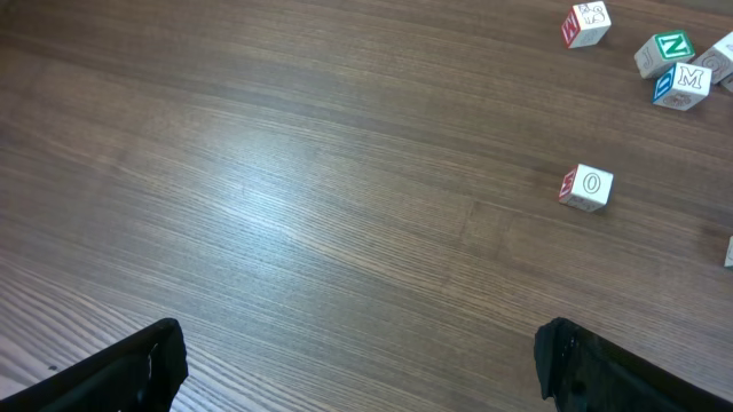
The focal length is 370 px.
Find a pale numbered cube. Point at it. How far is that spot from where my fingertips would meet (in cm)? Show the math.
Where the fingertips would meet: pixel (363, 338), depth ≈ 9.5 cm
Pale numbered cube: pixel (668, 49), depth ≈ 36.4 cm
Forward = object depth - fingertip depth = 36.4 - 9.5 = 26.9 cm
Right of the fingertips ≈ 29.9 cm
Down from the fingertips ≈ -18.9 cm
Total distance = √(forward² + right² + down²) = √(26.9² + 29.9² + (-18.9)²) = 44.4 cm
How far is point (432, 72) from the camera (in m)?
0.407
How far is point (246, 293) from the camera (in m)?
0.352
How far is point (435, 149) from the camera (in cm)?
38.2
